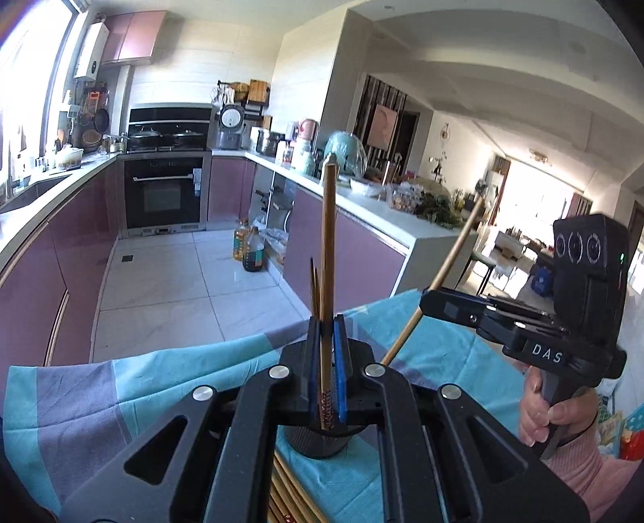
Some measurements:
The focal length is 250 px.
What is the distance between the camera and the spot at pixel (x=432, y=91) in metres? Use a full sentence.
The depth of the spot at pixel (x=432, y=91) is 3.14 m.

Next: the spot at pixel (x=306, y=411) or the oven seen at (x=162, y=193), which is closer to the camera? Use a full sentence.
When the spot at pixel (x=306, y=411) and the oven seen at (x=162, y=193) are compared by distance to the camera, the closer is the spot at pixel (x=306, y=411).

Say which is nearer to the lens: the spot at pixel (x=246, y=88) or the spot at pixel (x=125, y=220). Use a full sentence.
Comparing the spot at pixel (x=246, y=88) with the spot at pixel (x=125, y=220), the nearer to the camera is the spot at pixel (x=125, y=220).

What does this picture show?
A gripper reaches over a teal-covered table with chopsticks on it in a home kitchen, while a hand holds another gripper on the right.

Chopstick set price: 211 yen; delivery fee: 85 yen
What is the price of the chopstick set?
The chopstick set costs 211 yen.

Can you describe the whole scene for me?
The view is over a table covered with a teal and grayish cloth, where wooden chopsticks stand in a dark holder and more lie nearby. Behind it is a bright kitchen with purple cabinets, pale counters and a tiled floor. A person's hand at the right holds a black gripper that is gripping a chopstick.

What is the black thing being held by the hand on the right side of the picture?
A gripper labelled DAS

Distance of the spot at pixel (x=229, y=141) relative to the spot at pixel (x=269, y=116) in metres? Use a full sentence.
Going straight from the spot at pixel (x=269, y=116) to the spot at pixel (x=229, y=141) covers 0.61 m.

